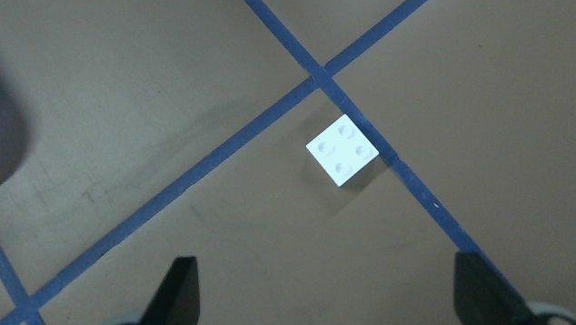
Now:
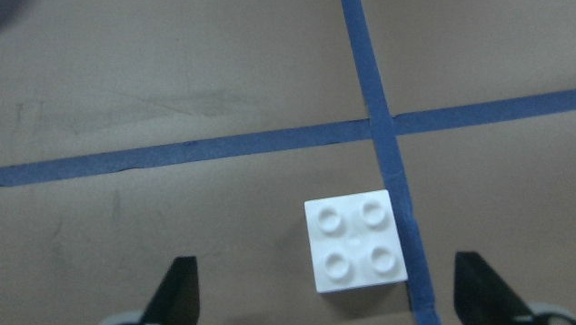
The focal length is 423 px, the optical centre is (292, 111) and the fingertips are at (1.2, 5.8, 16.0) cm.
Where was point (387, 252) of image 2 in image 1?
[362, 146]
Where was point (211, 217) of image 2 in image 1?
[255, 184]
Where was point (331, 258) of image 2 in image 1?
[337, 166]
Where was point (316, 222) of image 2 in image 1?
[318, 153]
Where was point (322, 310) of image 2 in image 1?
[345, 194]
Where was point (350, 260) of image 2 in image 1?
[346, 161]
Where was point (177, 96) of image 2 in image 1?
[186, 128]
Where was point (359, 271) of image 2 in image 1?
[353, 164]
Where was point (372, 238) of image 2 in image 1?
[351, 144]
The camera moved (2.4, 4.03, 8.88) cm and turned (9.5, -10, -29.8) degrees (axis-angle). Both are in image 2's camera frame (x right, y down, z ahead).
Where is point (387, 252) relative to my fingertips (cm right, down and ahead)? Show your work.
Match in image 1: (362, 146)
Lens distortion: small
With the camera's turn undone = (362, 146) rotated by (-9.5, 10, 29.8) degrees = (393, 271)
Shift in y = 271 - 252 = 19 px
Pixels from centre = 271 - 111 = 160 px
Depth = (focal length * move down - pixels from centre * move ahead) / shift = (423 * 4.03 - 160 * 8.88) / 19 = (1704.69 - 1420.8) / 19 = 283.89 / 19 = 14.9 cm
Right of the camera = (x - centre x) * depth / focal length = (387 - 292) * 14.9 / 423 = 3.3 cm
Down from the camera = (y - centre y) * depth / focal length = (252 - 111) * 14.9 / 423 = 5.0 cm
Offset = (right, down, depth) - fingertips = (3.3, 5.0, 14.9) - (1.2, 5.8, 16.0) = (2.1, -0.8, -1.1) cm
Between the fingers? maybe
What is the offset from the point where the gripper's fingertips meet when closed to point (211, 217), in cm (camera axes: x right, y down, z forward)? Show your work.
Match in image 1: (255, 184)
Lens distortion: small
With the camera's turn undone = (255, 184) rotated by (-9.5, 10, 29.8) degrees = (275, 245)
Shift in x = 275 - 211 = 64 px
Pixels from centre = 275 - 292 = -17 px
Depth = (focal length * move right - pixels from centre * move ahead) / shift = (423 * 2.4 - (-17) * 8.88) / 64 = (1015.2 - (-150.96)) / 64 = 1166.16 / 64 = 18.2 cm
Right of the camera = (x - centre x) * depth / focal length = (211 - 292) * 18.2 / 423 = -3.5 cm
Down from the camera = (y - centre y) * depth / focal length = (217 - 111) * 18.2 / 423 = 4.6 cm
Offset = (right, down, depth) - fingertips = (-3.5, 4.6, 18.2) - (1.2, 5.8, 16.0) = (-4.7, -1.2, 2.2) cm
Between the fingers? no
